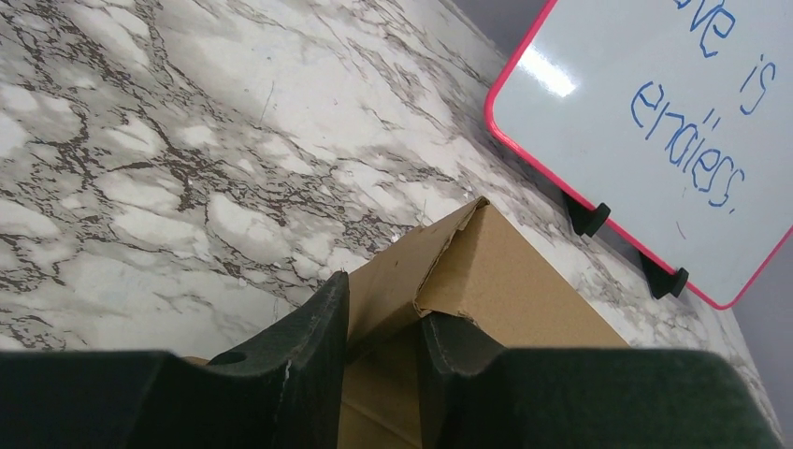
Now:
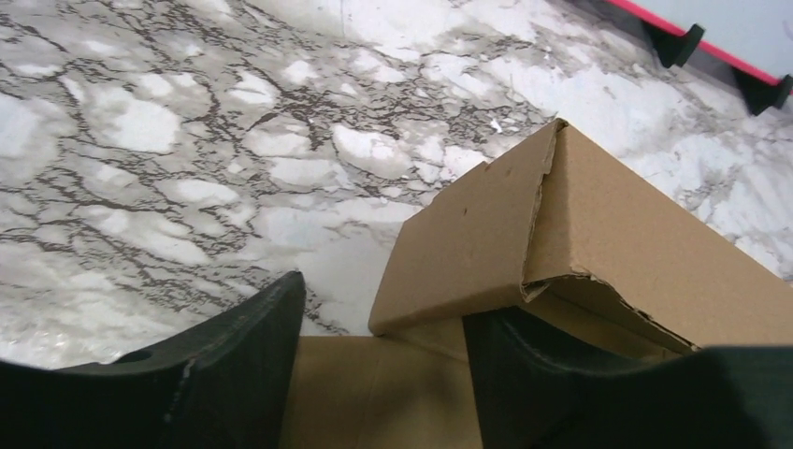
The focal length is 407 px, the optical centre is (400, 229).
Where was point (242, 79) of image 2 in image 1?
[129, 123]
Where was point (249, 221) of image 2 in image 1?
[57, 263]
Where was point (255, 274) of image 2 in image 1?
[30, 326]
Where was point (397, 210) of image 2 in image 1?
[255, 296]
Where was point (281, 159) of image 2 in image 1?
[136, 209]
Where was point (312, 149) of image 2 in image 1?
[179, 209]
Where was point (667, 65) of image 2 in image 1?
[579, 233]
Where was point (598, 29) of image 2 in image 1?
[521, 186]
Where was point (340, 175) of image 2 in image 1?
[201, 243]
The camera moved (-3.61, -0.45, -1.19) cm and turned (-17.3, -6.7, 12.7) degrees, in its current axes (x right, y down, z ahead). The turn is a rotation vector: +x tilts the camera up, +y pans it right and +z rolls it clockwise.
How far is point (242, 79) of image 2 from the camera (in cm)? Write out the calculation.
Same point in image 1: (129, 123)
Lens distortion: small
Without the rotation = (129, 123) rotated by (17.3, 6.7, -12.7) degrees = (138, 54)
Parallax in x = 138 - 242 = -104 px
Pixels from centre = 138 - 400 = -262 px
Depth = (focal length * move right - pixels from centre * move ahead) / parallax = (407 * (-3.61) - (-262) * (-1.19)) / (-104) = (-1469.27 - 311.78) / (-104) = -1781.05 / (-104) = 17.1 cm
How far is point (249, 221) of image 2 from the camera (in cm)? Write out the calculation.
Same point in image 1: (57, 263)
Lens distortion: small
Without the rotation = (57, 263) rotated by (17.3, 6.7, -12.7) degrees = (134, 206)
Parallax in x = 134 - 249 = -115 px
Pixels from centre = 134 - 400 = -266 px
Depth = (focal length * move right - pixels from centre * move ahead) / parallax = (407 * (-3.61) - (-266) * (-1.19)) / (-115) = (-1469.27 - 316.54) / (-115) = -1785.81 / (-115) = 15.5 cm
